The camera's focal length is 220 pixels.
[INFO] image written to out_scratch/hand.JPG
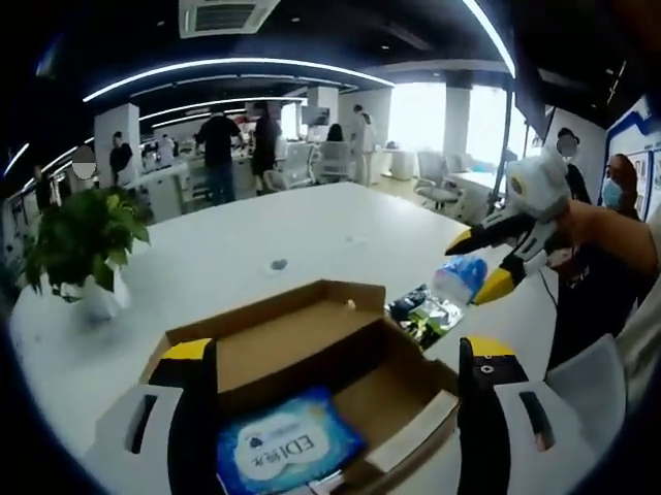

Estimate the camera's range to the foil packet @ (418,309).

Around 385 mm

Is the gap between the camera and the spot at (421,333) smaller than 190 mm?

Nope

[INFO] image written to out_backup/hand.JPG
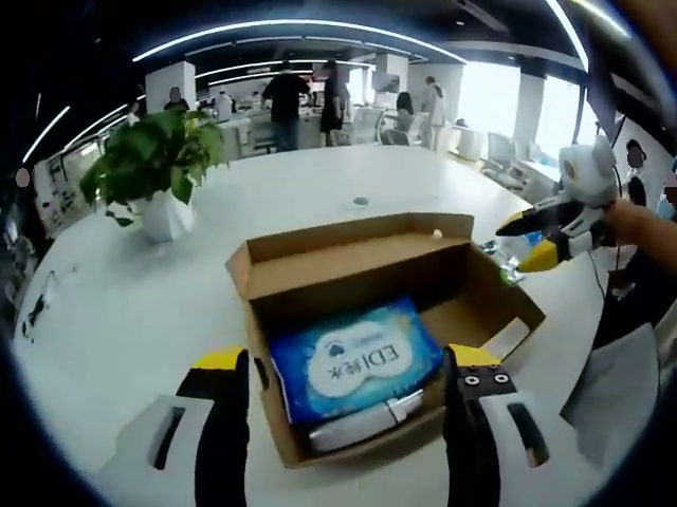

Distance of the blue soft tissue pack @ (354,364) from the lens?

Around 204 mm

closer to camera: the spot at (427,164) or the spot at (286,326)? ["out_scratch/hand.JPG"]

The spot at (286,326)

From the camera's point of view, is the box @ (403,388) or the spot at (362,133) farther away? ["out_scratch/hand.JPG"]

The spot at (362,133)

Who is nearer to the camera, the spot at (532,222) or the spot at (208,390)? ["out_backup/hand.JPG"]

The spot at (208,390)

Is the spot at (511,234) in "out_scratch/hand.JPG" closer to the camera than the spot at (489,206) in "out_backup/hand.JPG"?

Yep

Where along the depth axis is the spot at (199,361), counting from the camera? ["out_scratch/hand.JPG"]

Around 68 mm

